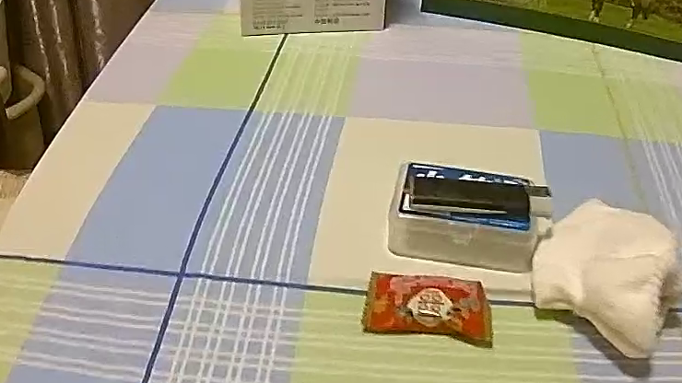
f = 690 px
Query: Before I go further, how long is the red snack packet @ [401, 302] in cm? Leave out the unit.
Result: 6.6
